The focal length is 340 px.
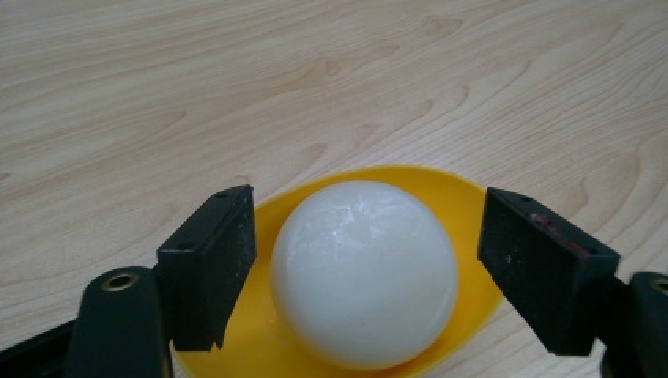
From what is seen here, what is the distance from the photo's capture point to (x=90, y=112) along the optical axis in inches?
8.32

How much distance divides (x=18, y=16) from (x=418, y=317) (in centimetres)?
33.6

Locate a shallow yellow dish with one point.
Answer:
[473, 237]

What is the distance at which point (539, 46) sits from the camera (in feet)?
0.899

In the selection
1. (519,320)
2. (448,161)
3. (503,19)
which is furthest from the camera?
(503,19)

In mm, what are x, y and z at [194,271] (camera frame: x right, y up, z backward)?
(-27, -16, -65)

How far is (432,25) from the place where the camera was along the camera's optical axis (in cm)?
27.7

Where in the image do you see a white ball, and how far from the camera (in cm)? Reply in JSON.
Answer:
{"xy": [363, 282], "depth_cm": 10.8}

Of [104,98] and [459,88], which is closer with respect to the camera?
[104,98]

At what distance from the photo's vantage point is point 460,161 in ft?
0.700

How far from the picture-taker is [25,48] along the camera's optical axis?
0.767 ft

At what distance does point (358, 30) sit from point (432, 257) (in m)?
0.213

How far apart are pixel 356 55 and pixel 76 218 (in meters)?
0.204

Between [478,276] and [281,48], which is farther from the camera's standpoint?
[281,48]

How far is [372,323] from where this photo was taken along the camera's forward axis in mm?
104

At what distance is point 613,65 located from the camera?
26.9cm

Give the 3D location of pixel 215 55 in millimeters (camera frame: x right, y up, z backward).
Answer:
(-85, 95, -243)

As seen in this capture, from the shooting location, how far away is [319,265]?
0.111 meters

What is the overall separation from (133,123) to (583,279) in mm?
232
